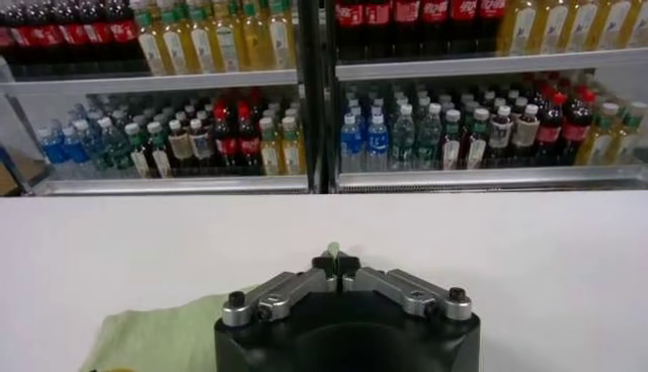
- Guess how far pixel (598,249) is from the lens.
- about 223 mm
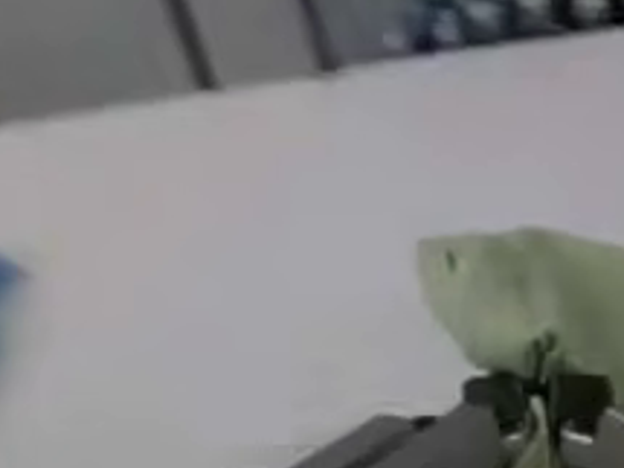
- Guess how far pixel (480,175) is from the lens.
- about 482 mm
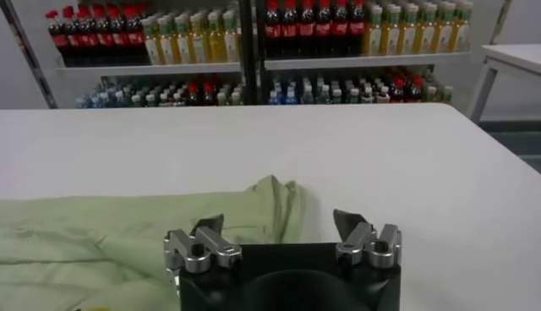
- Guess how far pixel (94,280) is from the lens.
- about 280 mm
